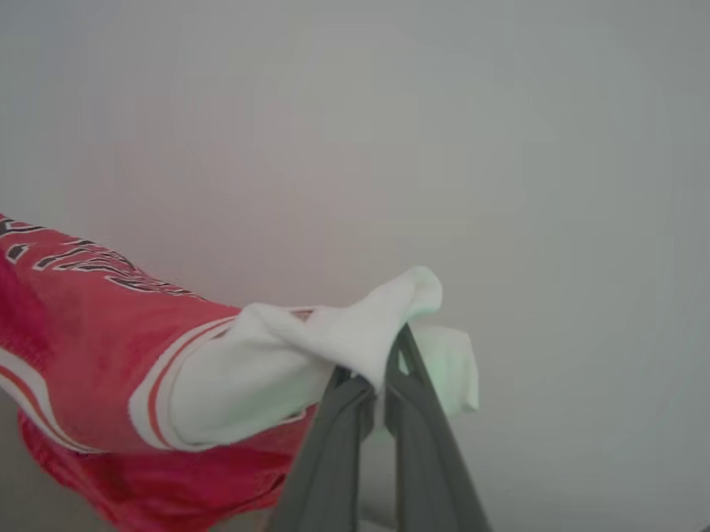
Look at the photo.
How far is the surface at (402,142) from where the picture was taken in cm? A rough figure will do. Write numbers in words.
Twenty-three centimetres.

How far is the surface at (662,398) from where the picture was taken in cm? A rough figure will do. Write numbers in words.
Twenty-eight centimetres.

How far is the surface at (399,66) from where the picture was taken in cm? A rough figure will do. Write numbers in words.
Twenty-one centimetres.

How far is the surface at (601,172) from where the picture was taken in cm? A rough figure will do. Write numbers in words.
Twenty-two centimetres.

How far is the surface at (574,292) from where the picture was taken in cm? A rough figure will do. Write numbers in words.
Twenty-six centimetres.

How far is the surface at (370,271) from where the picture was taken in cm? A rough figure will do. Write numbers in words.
Twenty-eight centimetres.

